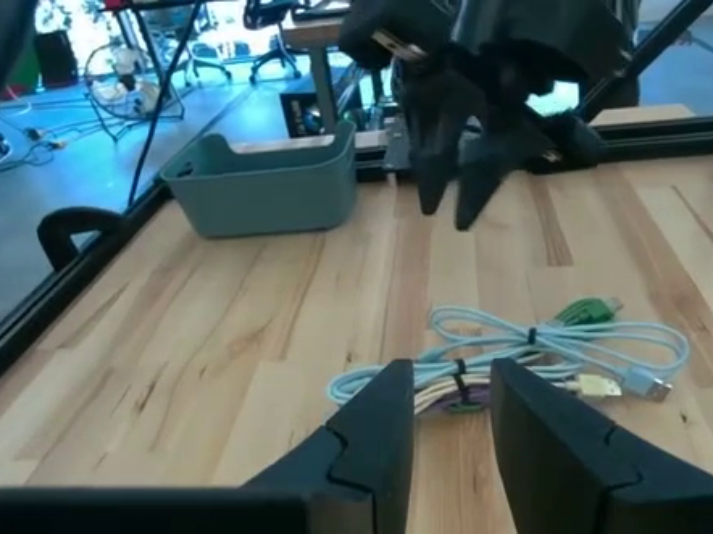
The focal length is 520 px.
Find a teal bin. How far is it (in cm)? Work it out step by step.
Location: (268, 192)
Edge pixels: (171, 191), (354, 173)
Span in the image = sqrt((354 - 171)^2 + (191 - 173)^2) = 184 px
Real span ≈ 20.1 cm
Depth = focal length * real span / span in the image = 520 * 20.1 / 184 = 56.8 cm
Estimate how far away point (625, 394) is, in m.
0.353
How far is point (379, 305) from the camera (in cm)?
46.7
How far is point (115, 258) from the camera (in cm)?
60.1
